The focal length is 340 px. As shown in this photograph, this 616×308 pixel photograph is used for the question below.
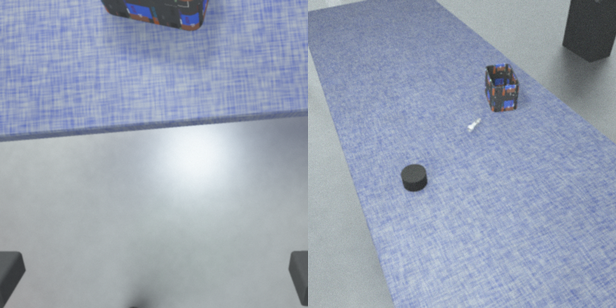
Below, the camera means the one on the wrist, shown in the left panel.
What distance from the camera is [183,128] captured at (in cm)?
115.8

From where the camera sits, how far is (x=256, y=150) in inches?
43.61

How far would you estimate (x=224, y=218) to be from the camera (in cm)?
110.3

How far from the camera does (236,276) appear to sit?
42.42 inches

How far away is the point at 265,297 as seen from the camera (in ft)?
3.460

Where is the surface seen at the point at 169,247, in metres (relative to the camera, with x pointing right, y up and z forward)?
(0.053, -0.312, 1.123)

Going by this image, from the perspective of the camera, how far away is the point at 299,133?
108.9 cm

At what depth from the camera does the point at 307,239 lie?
105.0 centimetres

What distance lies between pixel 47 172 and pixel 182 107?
3.221 ft

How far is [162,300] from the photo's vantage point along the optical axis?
3.640ft

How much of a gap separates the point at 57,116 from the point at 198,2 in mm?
172

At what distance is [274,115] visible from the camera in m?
0.322

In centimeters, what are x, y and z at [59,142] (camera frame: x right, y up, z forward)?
(-32.4, 4.1, 122.6)

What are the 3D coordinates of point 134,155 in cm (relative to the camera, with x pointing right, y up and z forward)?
(-6.5, -0.4, 117.7)

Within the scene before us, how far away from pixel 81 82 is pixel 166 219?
848 mm

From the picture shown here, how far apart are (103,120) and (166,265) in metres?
0.882
